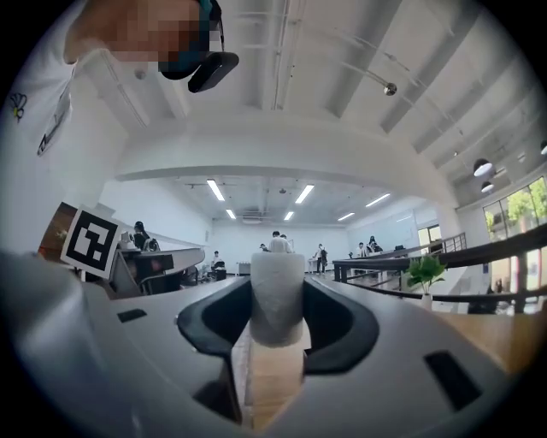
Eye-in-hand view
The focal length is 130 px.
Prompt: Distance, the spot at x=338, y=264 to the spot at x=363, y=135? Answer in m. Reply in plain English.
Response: Roughly 2.50 m in a straight line.

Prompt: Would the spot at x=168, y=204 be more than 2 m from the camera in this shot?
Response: yes

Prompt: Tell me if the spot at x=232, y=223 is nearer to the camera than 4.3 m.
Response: no

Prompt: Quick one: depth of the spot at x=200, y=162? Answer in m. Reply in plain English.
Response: It's 1.43 m away.

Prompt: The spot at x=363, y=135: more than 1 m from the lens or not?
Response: yes

